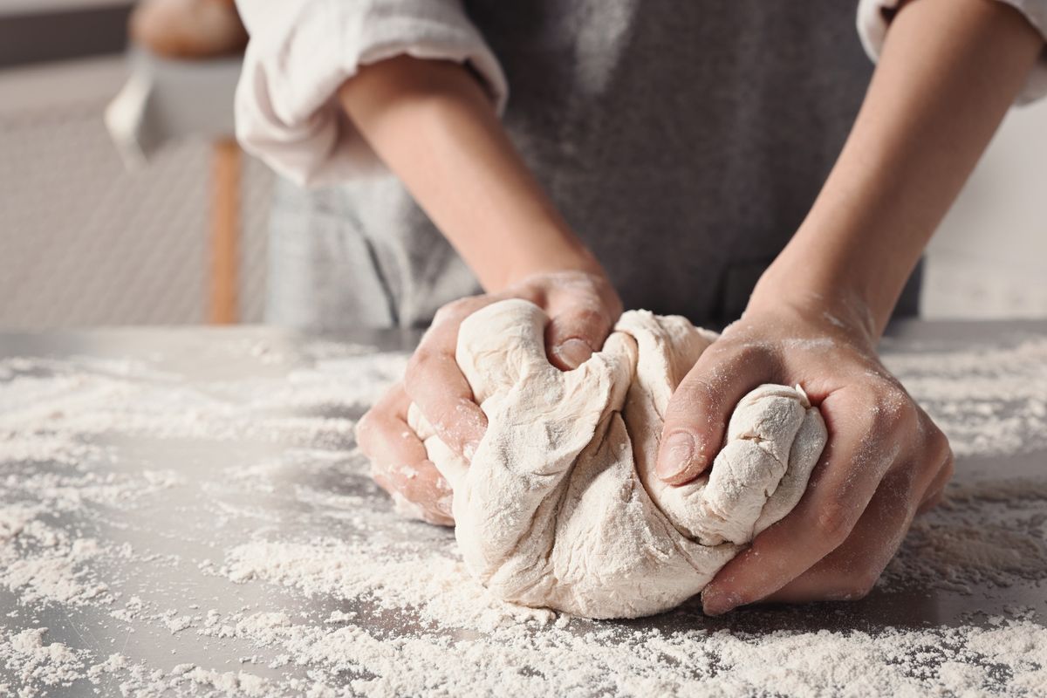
Which sits in front relative to the camera, the surface at (309, 437) or the surface at (709, 519)?
surface at (709, 519)
Any idea how far the dough at (600, 467) is from the surface at (309, 437), in mm? Roughly is fine. Just the number.
267
Say the depth of the dough at (600, 467). Give it in mm. Roughly is fine. Just the number.
755
